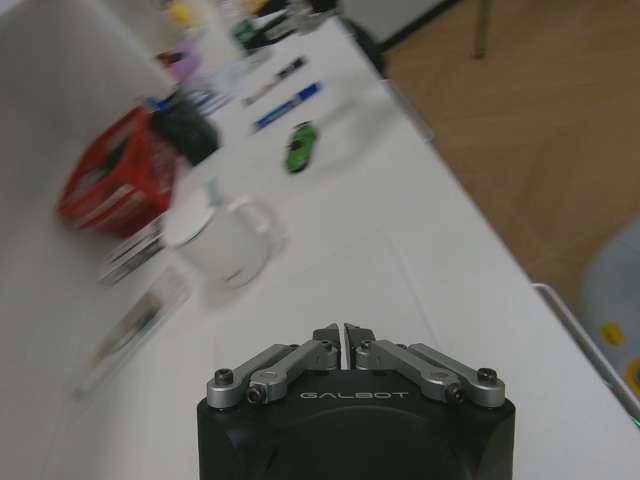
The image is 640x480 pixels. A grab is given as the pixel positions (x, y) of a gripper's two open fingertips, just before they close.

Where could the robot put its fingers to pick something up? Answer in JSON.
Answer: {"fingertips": [[281, 167], [324, 133]]}

